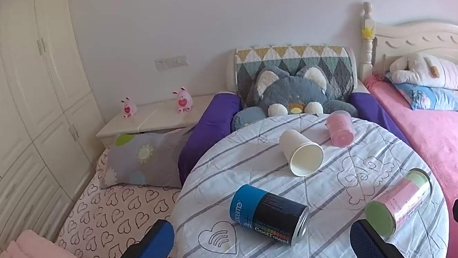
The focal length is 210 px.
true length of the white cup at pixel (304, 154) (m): 0.101
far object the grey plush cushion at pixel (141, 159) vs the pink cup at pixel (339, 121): grey plush cushion
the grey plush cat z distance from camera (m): 1.045
